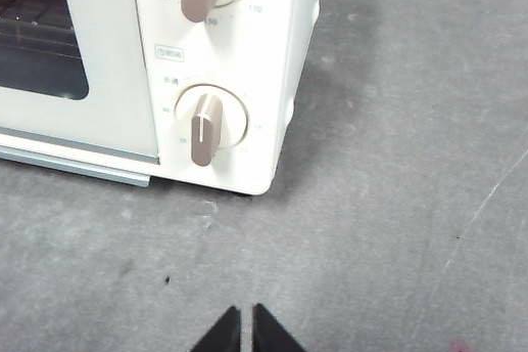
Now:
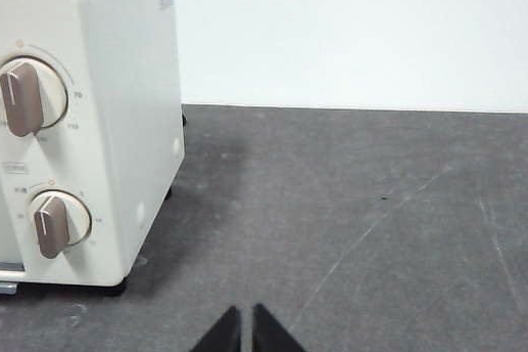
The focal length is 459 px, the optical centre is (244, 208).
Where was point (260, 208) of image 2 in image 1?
[400, 98]
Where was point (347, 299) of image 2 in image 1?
[511, 234]
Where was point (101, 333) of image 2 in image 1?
[237, 240]
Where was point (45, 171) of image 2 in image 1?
[206, 62]
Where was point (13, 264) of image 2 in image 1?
[149, 157]
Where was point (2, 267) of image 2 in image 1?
[135, 157]
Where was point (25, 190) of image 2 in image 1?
[176, 81]
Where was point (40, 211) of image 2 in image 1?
[199, 115]
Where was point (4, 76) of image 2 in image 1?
out of view
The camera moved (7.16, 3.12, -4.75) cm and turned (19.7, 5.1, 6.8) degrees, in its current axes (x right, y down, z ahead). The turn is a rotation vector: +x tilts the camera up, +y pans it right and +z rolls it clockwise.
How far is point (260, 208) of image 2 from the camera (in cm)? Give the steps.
In image 1: (400, 98)
Lens distortion: small
With the camera's turn undone = (400, 98) rotated by (-19.7, -5.1, -6.8) degrees = (348, 244)
Parallax in x = 348 - 260 = 88 px
Pixels from centre = 348 - 244 = 104 px
Depth = (focal length · move right - pixels from centre · move ahead) / parallax = (459 · 7.16 - 104 · (-4.75)) / 88 = (3286.44 - (-494)) / 88 = 3780.44 / 88 = 43.0 cm
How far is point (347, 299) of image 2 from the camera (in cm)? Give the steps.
In image 1: (511, 234)
Lens distortion: small
With the camera's turn undone = (511, 234) rotated by (-19.7, -5.1, -6.8) degrees = (485, 365)
Parallax in x = 485 - 347 = 138 px
Pixels from centre = 485 - 244 = 241 px
Depth = (focal length · move right - pixels from centre · move ahead) / parallax = (459 · 7.16 - 241 · (-4.75)) / 138 = (3286.44 - (-1144.75)) / 138 = 4431.19 / 138 = 32.1 cm
